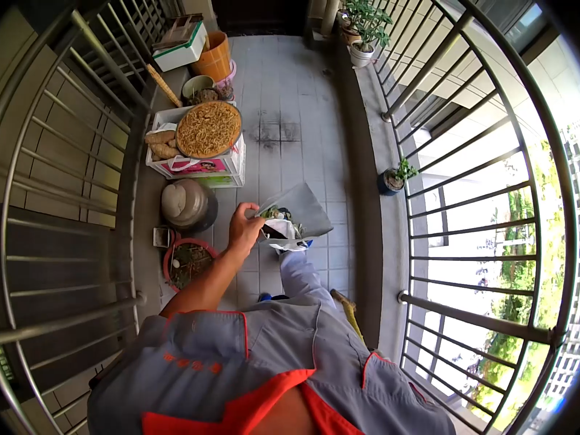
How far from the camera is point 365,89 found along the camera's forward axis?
4.594 feet

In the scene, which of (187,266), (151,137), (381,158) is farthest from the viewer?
(381,158)

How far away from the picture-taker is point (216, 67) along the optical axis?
1.27 metres

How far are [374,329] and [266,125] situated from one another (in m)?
1.64

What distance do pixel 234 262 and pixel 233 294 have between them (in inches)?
38.34

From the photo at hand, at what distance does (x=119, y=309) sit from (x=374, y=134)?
1951 mm

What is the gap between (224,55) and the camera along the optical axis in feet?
4.21

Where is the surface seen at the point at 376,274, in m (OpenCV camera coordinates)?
(0.554, 0.360, 1.303)

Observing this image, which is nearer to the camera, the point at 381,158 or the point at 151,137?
the point at 151,137

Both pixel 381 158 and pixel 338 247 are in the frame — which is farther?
pixel 338 247

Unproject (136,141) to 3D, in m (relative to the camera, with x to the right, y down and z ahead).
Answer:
(-0.948, -0.480, 1.086)

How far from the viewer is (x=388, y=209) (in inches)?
50.11

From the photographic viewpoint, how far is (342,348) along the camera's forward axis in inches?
10.83

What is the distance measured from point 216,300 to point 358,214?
1224 mm

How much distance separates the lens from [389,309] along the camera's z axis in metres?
1.18

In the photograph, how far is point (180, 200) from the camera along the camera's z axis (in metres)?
1.00

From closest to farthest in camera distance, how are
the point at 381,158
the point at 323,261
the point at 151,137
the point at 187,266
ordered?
the point at 151,137 → the point at 187,266 → the point at 381,158 → the point at 323,261

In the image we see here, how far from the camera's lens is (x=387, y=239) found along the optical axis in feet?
4.13

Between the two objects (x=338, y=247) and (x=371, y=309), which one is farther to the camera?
(x=338, y=247)

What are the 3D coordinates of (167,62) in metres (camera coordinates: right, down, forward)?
(-0.961, -1.261, 1.256)

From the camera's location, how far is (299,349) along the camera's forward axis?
262mm

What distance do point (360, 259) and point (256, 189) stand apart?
2.812ft

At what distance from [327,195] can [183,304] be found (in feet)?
4.29
